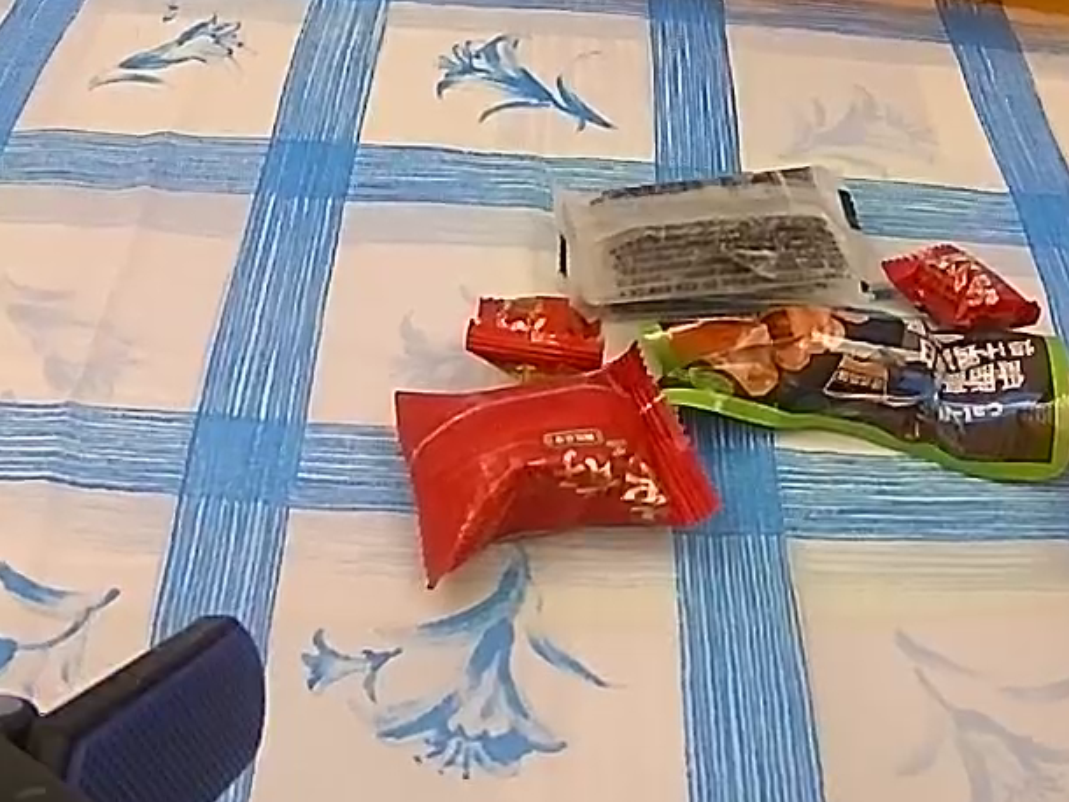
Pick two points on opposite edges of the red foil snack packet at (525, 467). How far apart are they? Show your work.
Actual span ≈ 6.5 cm
Endpoints: (412, 489), (685, 436)
Span in the image = √((685 - 412)² + (489 - 436)²) = 278 px
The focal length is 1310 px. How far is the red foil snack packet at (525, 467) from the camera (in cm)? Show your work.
Depth = focal length × actual span / span in the image = 1310 × 6.5 / 278 = 30.6 cm
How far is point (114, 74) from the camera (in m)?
0.41
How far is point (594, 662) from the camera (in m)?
0.28
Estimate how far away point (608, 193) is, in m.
0.37
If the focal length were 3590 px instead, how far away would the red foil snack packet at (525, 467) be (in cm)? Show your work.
Depth = focal length × actual span / span in the image = 3590 × 6.5 / 278 = 83.9 cm
